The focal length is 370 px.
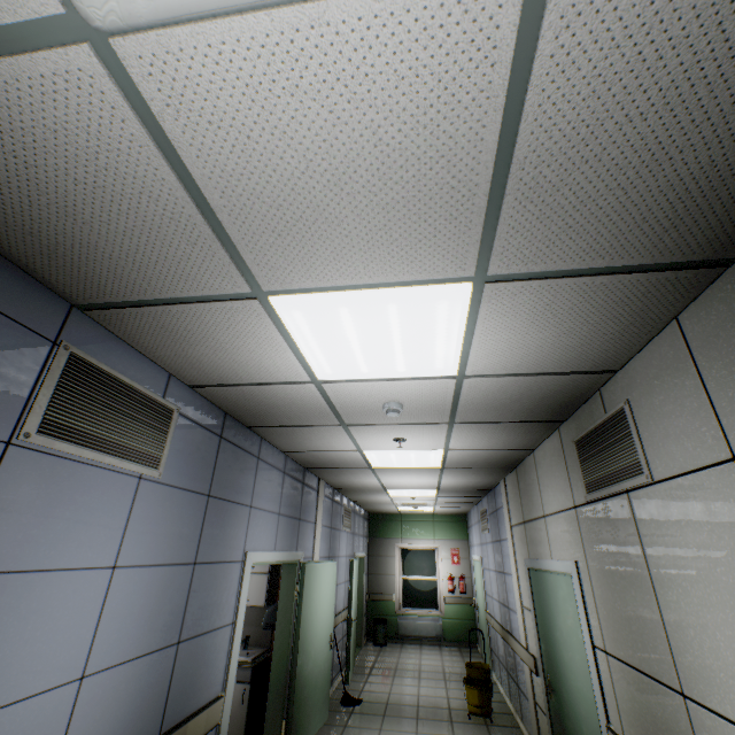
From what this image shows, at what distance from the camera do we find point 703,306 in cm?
165

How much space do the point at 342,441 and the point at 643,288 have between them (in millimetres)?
3061

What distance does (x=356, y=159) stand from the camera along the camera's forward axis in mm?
1117

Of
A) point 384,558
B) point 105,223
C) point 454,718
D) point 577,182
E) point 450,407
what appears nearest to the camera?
point 577,182

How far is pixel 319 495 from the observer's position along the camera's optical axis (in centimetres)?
608

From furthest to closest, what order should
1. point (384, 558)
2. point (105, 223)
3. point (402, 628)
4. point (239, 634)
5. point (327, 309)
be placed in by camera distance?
point (384, 558) > point (402, 628) > point (239, 634) > point (327, 309) > point (105, 223)

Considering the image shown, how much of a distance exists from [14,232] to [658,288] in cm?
266

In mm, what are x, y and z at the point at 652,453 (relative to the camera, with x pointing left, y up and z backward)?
(-1596, -478, -2055)

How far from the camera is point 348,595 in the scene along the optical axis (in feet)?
24.0

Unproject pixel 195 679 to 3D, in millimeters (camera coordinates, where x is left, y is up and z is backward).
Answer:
(1276, -2317, -2730)

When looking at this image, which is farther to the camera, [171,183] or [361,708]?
[361,708]

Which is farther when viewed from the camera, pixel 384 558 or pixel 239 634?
pixel 384 558

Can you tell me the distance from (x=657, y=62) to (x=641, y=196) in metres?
0.42

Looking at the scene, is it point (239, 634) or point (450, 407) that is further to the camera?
point (239, 634)

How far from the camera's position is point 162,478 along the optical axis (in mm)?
2465

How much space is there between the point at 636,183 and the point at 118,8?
4.75 feet

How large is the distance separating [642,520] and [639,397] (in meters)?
0.73

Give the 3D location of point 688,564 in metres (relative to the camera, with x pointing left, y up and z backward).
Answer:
(-1.58, -0.97, -1.81)

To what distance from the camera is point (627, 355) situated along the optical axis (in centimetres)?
216

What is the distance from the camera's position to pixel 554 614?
373 cm

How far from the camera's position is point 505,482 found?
5.71 m

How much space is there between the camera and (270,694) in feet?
14.3

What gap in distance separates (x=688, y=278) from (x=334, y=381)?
198 centimetres
